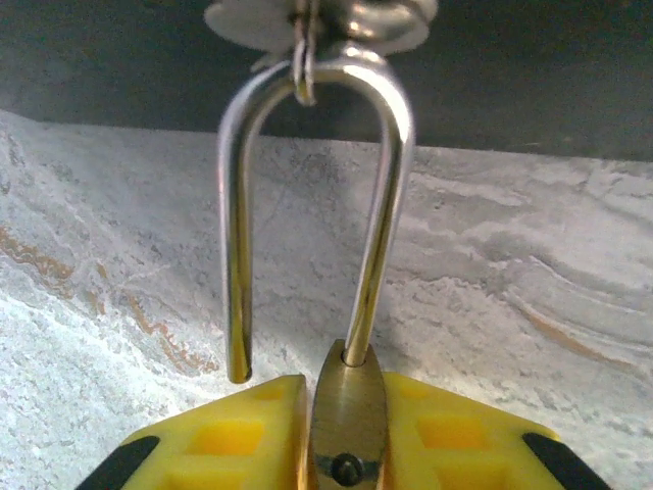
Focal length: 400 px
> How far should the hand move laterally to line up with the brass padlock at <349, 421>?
0.2 centimeters right.
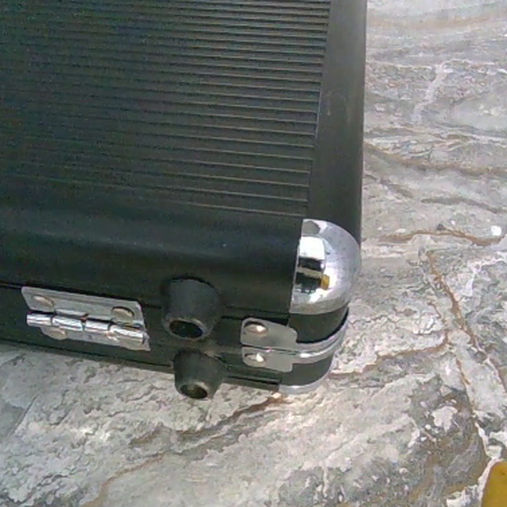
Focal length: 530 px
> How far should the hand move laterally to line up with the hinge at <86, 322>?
3.6 centimeters left.
